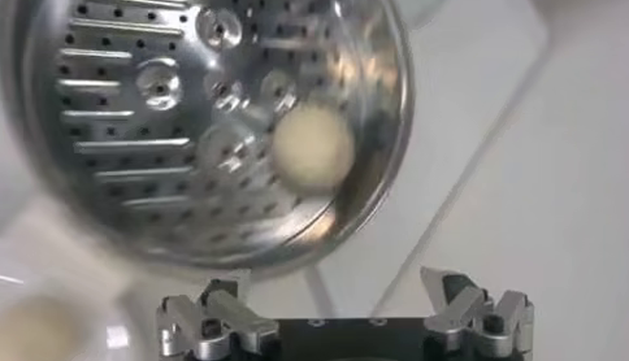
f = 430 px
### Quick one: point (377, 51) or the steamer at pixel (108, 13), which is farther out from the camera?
point (377, 51)

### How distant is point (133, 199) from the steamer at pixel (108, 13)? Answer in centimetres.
14.5 cm

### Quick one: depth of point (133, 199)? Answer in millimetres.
338 mm

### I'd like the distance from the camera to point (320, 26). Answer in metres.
0.399 m

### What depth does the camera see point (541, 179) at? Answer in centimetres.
58.8 cm

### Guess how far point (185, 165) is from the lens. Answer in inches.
13.9 in

